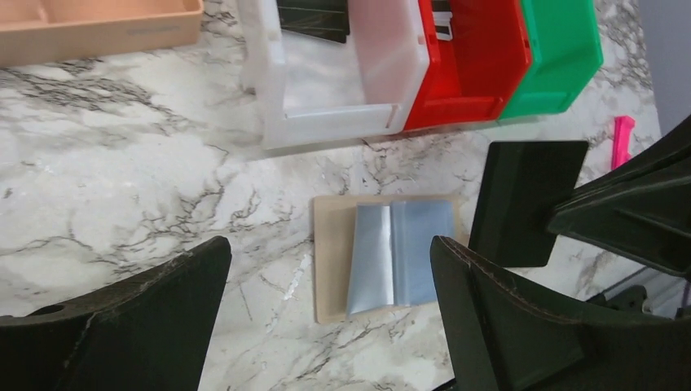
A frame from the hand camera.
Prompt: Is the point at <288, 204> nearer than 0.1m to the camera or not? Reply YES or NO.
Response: NO

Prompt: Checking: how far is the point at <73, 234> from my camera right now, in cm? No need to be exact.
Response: around 22cm

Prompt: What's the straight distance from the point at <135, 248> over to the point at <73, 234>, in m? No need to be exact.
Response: around 0.04m

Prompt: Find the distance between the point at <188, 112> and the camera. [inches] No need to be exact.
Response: around 10in

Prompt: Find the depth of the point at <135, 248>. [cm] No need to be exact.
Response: around 23cm

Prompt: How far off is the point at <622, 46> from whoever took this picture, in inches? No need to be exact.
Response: around 22in

